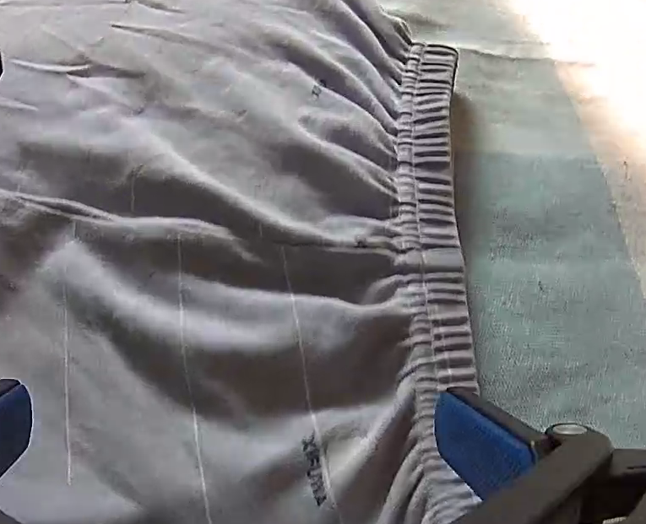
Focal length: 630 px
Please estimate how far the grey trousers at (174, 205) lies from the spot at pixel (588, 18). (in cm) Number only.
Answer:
26.7
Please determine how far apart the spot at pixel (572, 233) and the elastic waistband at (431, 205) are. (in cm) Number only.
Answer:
6.3
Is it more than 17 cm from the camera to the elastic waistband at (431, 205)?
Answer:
Yes.
